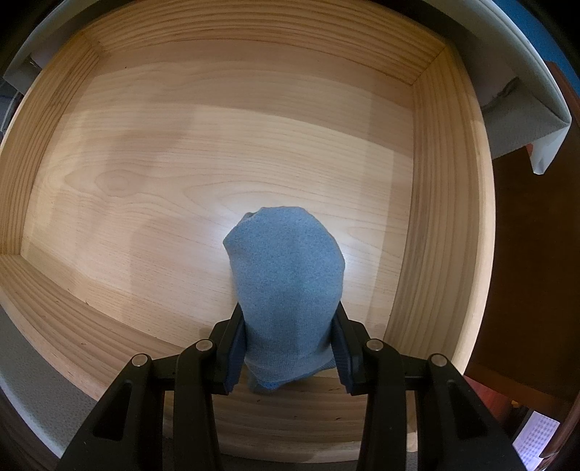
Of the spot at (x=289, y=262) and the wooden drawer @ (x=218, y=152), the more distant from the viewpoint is the wooden drawer @ (x=218, y=152).
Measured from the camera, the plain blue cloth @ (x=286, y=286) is 8.8 cm away.
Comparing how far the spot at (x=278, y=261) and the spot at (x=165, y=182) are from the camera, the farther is the spot at (x=165, y=182).
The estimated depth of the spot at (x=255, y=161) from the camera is 15.7 cm.
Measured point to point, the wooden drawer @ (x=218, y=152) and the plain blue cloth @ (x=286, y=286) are 12.2 cm apart.
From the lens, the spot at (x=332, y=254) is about 9.3 cm away.
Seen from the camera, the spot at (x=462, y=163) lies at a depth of 11.1 cm.
